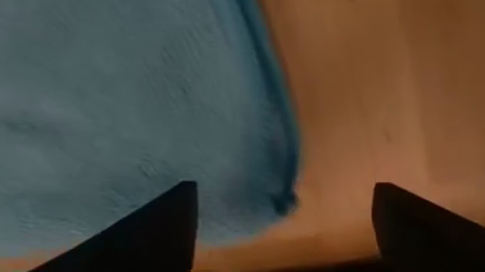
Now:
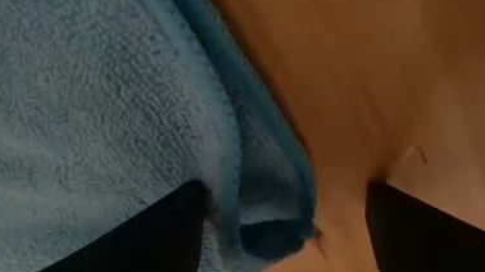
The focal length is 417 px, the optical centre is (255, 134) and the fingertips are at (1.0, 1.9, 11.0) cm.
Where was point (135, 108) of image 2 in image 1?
[177, 86]
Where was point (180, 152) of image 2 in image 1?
[207, 124]
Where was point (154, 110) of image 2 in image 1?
[193, 90]
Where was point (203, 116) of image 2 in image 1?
[235, 100]
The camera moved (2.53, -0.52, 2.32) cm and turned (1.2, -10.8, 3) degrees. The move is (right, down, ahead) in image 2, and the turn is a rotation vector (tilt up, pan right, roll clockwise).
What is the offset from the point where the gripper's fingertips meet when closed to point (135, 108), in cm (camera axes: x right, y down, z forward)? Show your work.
Match in image 1: (177, 86)
Lens distortion: small
Without the rotation = (177, 86) rotated by (-1.2, 10.8, -3) degrees = (254, 98)
Disparity in x = 254 - 135 = 119 px
Pixels from centre = 254 - 255 = -1 px
Depth = (focal length * move right - pixels from centre * move ahead) / disparity = (417 * 2.53 - (-1) * 2.32) / 119 = (1055.01 - (-2.32)) / 119 = 1057.33 / 119 = 8.9 cm
Right of the camera = (x - centre x) * depth / focal length = (135 - 255) * 8.9 / 417 = -2.6 cm
Down from the camera = (y - centre y) * depth / focal length = (108 - 134) * 8.9 / 417 = -0.6 cm
Offset = (right, down, depth) - fingertips = (-2.6, -0.6, 8.9) - (1.0, 1.9, 11.0) = (-3.6, -2.5, -2.1) cm
Would closing now pinch that exact spot? no
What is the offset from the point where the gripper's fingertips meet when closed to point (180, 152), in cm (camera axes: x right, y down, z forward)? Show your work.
Match in image 1: (207, 124)
Lens distortion: small
Without the rotation = (207, 124) rotated by (-1.2, 10.8, -3) degrees = (286, 133)
Disparity in x = 286 - 180 = 106 px
Pixels from centre = 286 - 255 = 31 px
Depth = (focal length * move right - pixels from centre * move ahead) / disparity = (417 * 2.53 - 31 * 2.32) / 106 = (1055.01 - 71.92) / 106 = 983.09 / 106 = 9.3 cm
Right of the camera = (x - centre x) * depth / focal length = (180 - 255) * 9.3 / 417 = -1.7 cm
Down from the camera = (y - centre y) * depth / focal length = (152 - 134) * 9.3 / 417 = 0.4 cm
Offset = (right, down, depth) - fingertips = (-1.7, 0.4, 9.3) - (1.0, 1.9, 11.0) = (-2.7, -1.5, -1.7) cm
Would closing now pinch that exact spot? no
